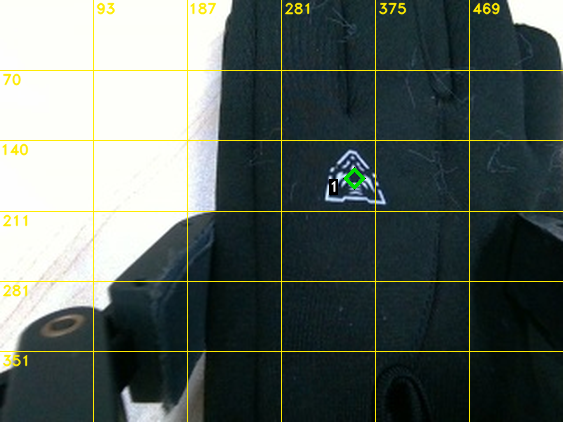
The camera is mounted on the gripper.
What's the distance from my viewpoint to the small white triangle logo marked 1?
9.1 centimetres
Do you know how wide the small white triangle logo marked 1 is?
1.2 centimetres
